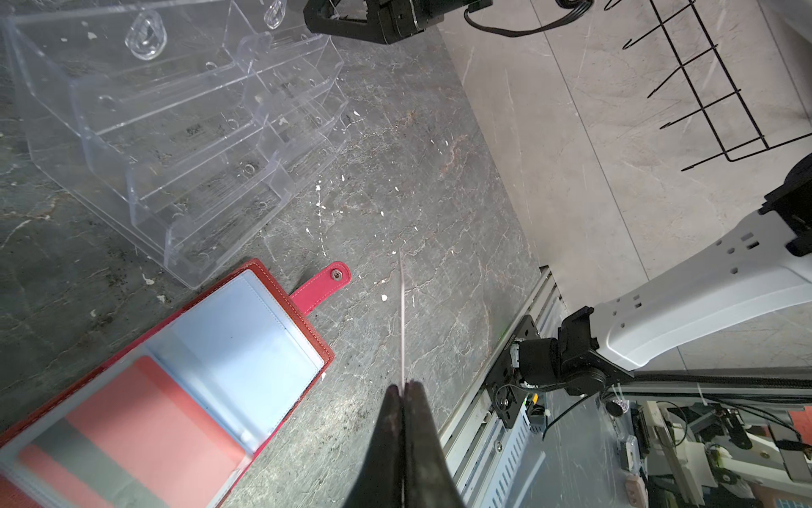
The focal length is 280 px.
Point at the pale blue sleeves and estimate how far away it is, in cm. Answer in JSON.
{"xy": [245, 347], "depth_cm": 20.3}
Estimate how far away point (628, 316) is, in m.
0.330
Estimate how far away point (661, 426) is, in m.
0.874
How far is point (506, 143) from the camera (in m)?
0.695
